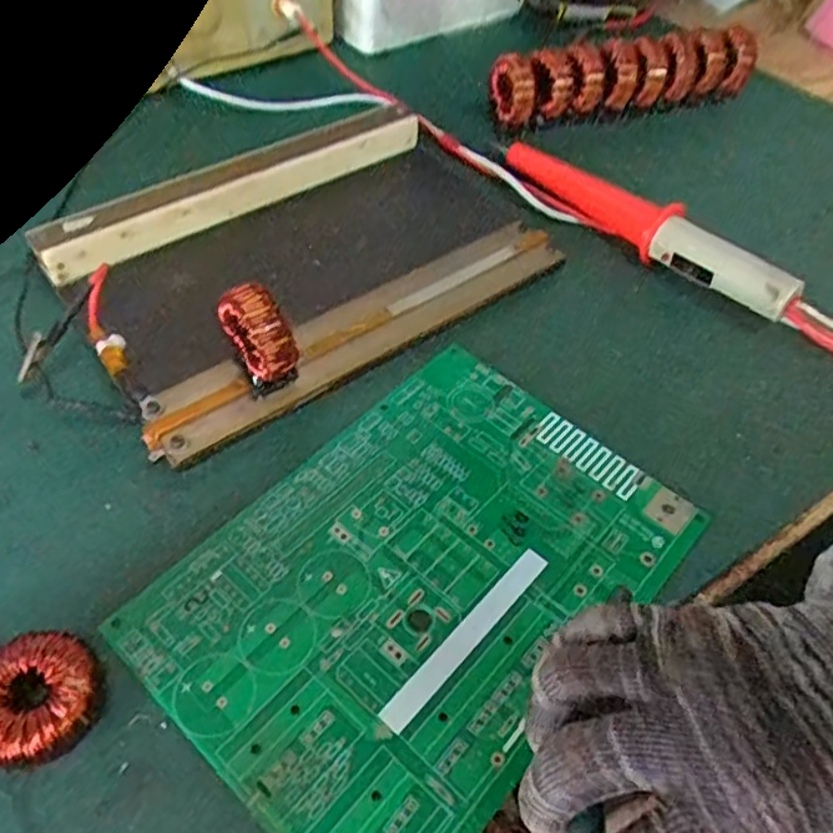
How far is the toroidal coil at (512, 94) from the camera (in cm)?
59.2
